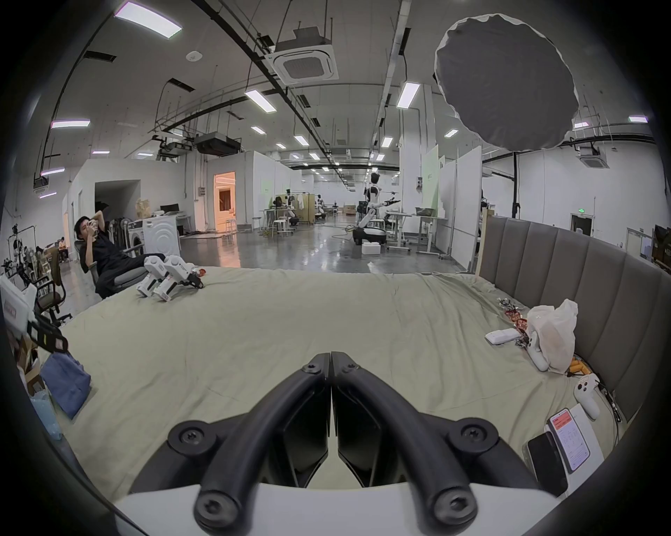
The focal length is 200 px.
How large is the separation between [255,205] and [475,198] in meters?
6.392

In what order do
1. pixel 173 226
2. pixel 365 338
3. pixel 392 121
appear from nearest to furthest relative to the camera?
1. pixel 365 338
2. pixel 173 226
3. pixel 392 121

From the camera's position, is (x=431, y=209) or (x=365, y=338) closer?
(x=365, y=338)

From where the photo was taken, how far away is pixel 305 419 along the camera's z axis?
66 mm

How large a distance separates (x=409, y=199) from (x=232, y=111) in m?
6.611

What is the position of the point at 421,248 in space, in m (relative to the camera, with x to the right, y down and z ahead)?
(1.772, -0.415, 3.873)

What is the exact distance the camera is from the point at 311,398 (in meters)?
0.070

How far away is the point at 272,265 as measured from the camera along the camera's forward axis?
2.942 metres

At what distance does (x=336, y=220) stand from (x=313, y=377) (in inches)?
270.20

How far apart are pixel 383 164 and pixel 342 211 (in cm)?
235.5

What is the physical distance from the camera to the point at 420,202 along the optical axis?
5202 millimetres

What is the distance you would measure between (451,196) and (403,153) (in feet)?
9.786

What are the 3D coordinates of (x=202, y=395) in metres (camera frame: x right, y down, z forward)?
(-0.264, 0.251, 0.280)

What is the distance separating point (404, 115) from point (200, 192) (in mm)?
7488

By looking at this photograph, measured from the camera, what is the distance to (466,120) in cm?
74.4

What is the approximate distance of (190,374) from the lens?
1.055 feet

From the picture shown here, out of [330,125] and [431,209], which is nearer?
[431,209]

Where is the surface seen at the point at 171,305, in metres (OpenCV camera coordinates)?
(-0.645, 0.144, 0.598)

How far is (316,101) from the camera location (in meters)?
5.145

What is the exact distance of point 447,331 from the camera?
0.507 metres

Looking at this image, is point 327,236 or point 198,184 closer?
point 327,236

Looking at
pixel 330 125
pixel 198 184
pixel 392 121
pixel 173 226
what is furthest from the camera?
pixel 330 125

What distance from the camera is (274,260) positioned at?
3182 millimetres
